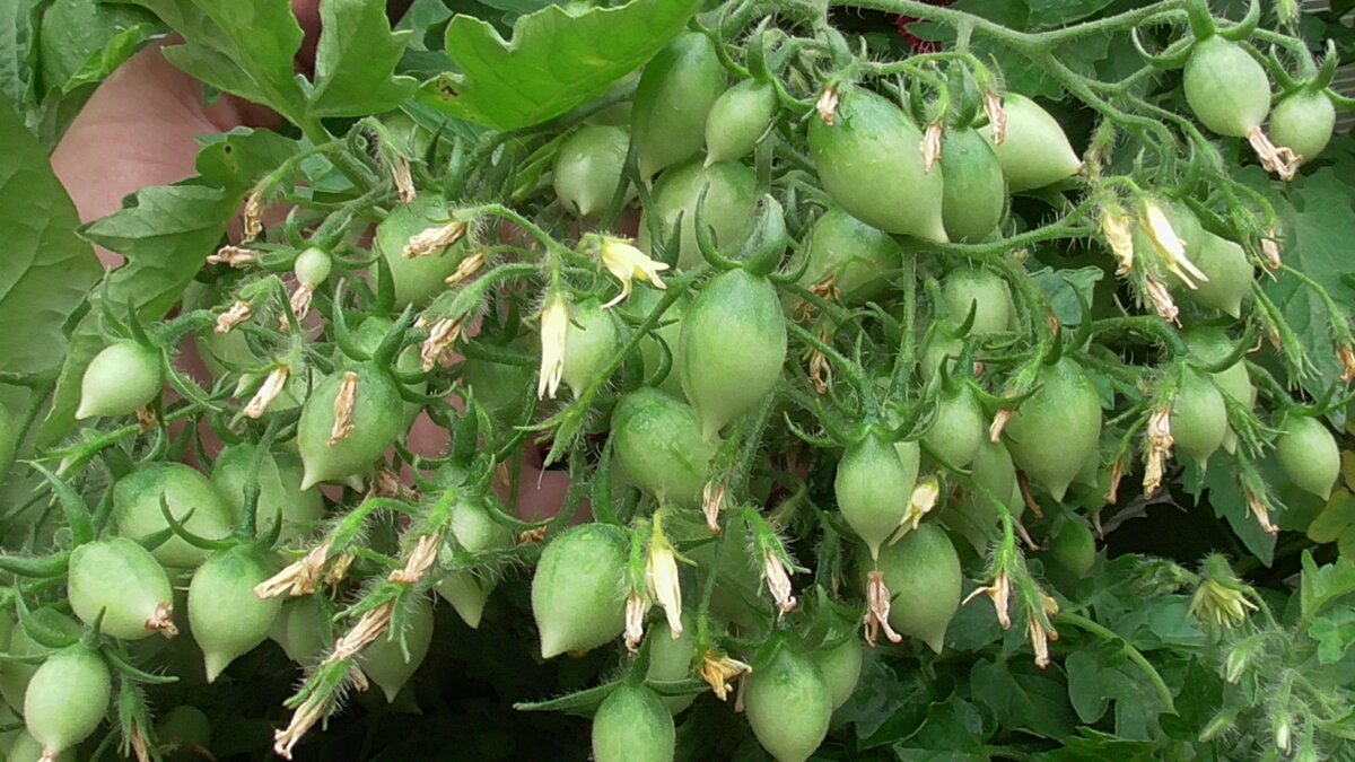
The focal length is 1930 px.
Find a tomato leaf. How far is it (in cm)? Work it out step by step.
Position in the image: (164, 248)
Edges: (40, 438), (253, 132)
Size in the image = √((253 - 40)² + (438 - 132)²) = 373 px
Actual size ≈ 8.6 cm
Depth = focal length · actual size / size in the image = 1930 · 8.6 / 373 = 44.5 cm
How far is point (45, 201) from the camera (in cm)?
46.3
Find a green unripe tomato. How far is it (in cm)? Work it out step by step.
Position in the image: (732, 348)
Edges: (710, 439), (746, 273)
Size in the image = √((746 - 710)² + (439 - 273)²) = 170 px
Actual size ≈ 3.2 cm
Depth = focal length · actual size / size in the image = 1930 · 3.2 / 170 = 36.3 cm
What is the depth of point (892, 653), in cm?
50.9
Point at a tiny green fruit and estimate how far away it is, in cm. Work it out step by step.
Position in the image: (230, 606)
Edges: (215, 681), (242, 545)
Size in the image = √((242 - 215)² + (681 - 545)²) = 139 px
Actual size ≈ 2.7 cm
Depth = focal length · actual size / size in the image = 1930 · 2.7 / 139 = 37.5 cm
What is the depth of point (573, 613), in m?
0.371
